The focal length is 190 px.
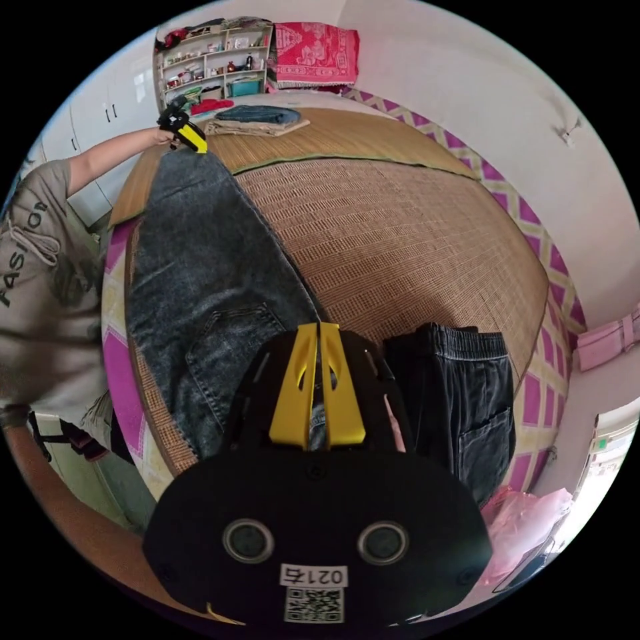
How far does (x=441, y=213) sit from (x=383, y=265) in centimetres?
41.6

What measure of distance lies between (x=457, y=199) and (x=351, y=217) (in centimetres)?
63.4

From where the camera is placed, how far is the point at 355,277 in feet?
1.222

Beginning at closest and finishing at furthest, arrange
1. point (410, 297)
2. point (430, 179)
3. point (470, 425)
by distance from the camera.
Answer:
point (470, 425)
point (410, 297)
point (430, 179)

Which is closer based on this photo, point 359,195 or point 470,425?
point 470,425

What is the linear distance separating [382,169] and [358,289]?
572 millimetres

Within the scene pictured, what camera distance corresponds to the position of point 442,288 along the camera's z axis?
0.409 m

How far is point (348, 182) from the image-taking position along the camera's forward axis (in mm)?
479

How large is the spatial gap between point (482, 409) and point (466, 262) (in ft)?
1.478

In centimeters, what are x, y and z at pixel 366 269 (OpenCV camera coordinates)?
(9.0, -11.9, 38.4)

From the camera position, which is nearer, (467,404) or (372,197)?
(467,404)

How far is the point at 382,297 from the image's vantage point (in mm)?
369

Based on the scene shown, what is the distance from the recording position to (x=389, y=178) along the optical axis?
0.534 meters

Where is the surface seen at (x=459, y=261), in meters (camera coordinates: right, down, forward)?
(0.404, -0.194, 0.463)

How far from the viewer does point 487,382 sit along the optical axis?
0.807 ft

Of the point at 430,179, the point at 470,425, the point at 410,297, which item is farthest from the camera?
the point at 430,179

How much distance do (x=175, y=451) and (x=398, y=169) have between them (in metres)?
1.051

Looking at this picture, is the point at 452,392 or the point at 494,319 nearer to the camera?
the point at 452,392

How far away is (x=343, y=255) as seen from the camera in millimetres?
383

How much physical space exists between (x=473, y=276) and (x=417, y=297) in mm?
271

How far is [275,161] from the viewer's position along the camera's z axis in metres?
0.453

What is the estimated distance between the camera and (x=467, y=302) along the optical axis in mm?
416

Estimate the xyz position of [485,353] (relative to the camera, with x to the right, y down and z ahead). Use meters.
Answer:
(0.282, 0.046, 0.256)
